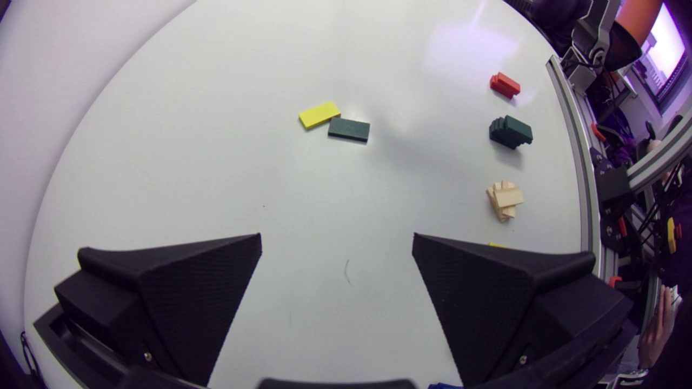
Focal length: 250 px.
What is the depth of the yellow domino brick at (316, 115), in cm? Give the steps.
Physical span ≈ 4.2 cm
Edge pixels: (302, 122), (336, 107)
Span in the image = √((336 − 302)² + (122 − 107)²) = 37 px
Depth = focal length × physical span / span in the image = 250 × 4.2 / 37 = 28.4 cm
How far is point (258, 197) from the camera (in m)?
0.22
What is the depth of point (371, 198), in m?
0.23
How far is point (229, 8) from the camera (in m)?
0.40
